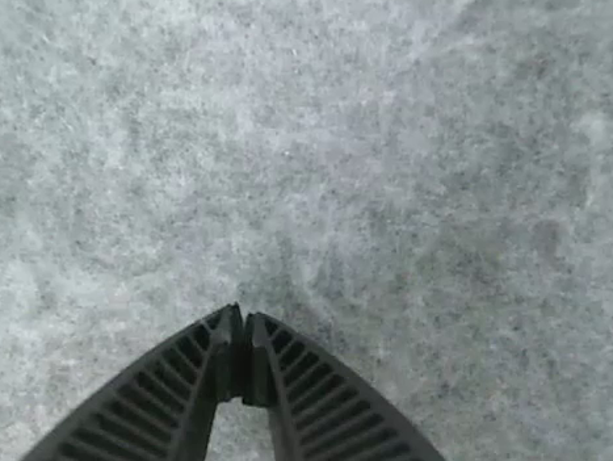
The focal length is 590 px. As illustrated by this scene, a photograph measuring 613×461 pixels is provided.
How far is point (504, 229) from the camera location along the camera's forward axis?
0.140 m

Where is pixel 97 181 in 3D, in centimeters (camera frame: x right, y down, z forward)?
(-5.0, -1.2, 14.0)

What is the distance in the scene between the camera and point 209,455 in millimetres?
134

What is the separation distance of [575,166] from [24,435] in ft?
0.465

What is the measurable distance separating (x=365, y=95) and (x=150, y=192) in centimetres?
5.6

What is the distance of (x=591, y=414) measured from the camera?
137 millimetres

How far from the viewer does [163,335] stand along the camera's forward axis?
136mm

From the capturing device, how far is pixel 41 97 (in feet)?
0.465

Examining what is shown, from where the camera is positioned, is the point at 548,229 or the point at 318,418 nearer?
the point at 318,418

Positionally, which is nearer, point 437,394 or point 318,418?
point 318,418

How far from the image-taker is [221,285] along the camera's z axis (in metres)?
0.137

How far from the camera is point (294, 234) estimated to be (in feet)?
0.454

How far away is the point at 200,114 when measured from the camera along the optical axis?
0.142 m

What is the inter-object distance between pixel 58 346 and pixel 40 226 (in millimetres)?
28

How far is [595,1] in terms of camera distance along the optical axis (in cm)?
14.4

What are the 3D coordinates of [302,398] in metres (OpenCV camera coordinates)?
(-0.001, 0.028, 0.099)

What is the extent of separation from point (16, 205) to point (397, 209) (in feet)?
0.295

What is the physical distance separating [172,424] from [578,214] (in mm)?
102

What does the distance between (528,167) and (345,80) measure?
0.048 meters

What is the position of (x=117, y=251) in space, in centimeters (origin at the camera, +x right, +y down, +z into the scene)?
(-4.4, 0.5, 13.8)
